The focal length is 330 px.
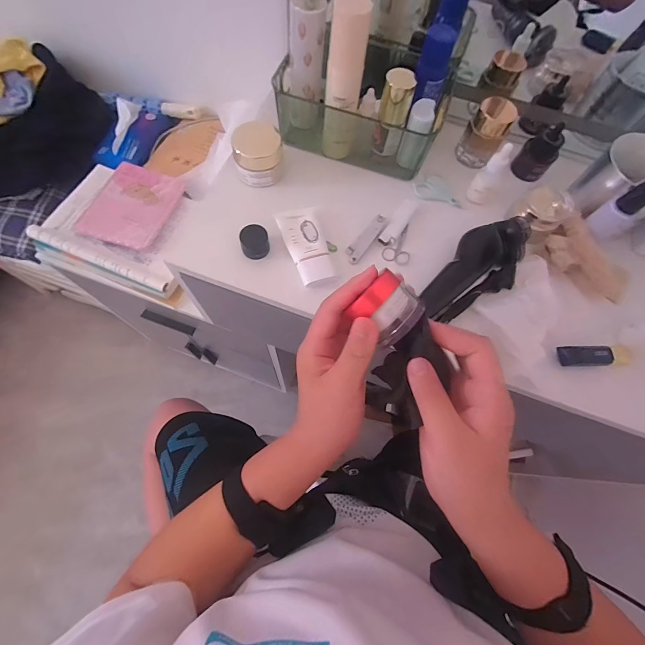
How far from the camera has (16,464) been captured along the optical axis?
1.020 meters

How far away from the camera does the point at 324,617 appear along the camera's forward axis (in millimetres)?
197

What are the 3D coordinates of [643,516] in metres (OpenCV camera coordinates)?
(0.531, 0.320, 0.548)

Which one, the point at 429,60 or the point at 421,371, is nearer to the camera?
the point at 421,371

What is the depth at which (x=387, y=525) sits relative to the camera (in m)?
0.337

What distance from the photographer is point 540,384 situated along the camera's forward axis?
357 millimetres

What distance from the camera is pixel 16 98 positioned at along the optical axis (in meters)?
0.626

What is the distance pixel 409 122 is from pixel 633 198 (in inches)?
10.46

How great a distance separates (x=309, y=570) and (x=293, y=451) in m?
0.098

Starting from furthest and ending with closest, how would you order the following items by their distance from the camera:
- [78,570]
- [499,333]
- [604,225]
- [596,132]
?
[78,570], [596,132], [604,225], [499,333]

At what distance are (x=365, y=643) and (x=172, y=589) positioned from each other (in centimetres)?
17.1

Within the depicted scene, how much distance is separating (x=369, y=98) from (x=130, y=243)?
0.443 m

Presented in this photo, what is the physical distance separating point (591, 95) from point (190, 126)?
0.713m

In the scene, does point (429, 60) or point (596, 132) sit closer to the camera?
point (429, 60)

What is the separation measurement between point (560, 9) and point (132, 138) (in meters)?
0.833

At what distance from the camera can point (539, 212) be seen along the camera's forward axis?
0.415m

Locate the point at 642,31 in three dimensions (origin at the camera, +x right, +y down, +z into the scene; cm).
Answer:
(45.7, -41.6, 46.9)

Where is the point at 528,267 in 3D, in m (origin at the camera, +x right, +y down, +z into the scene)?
(0.257, -0.070, 0.412)

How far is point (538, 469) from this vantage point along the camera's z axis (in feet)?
2.559

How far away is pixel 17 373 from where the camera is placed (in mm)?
1070

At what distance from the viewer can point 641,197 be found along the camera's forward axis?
1.171 ft

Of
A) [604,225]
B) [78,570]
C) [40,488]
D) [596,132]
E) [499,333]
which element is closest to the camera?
[499,333]

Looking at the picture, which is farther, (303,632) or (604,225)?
(604,225)
